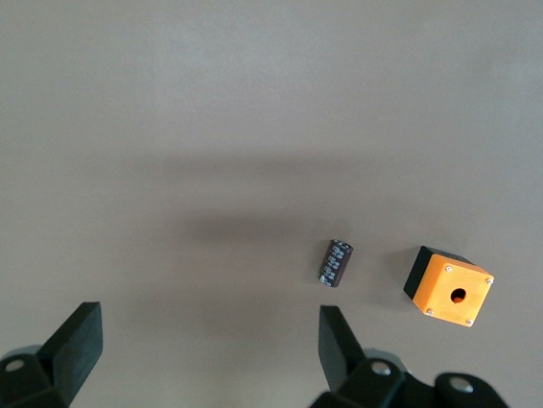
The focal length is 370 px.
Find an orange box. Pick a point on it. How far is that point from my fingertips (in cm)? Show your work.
Where the fingertips would meet: pixel (213, 314), depth ≈ 16.4 cm
Orange box: pixel (451, 288), depth ≈ 48.9 cm
Ahead = object depth - fingertip depth = 48.9 - 16.4 = 32.5 cm
Right of the fingertips ≈ 29.4 cm
Down from the fingertips ≈ 8.6 cm
Distance = √(ahead² + right² + down²) = √(32.5² + 29.4² + 8.6²) = 44.7 cm
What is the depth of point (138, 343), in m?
0.570
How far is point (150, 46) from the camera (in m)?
0.482
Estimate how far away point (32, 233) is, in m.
0.533
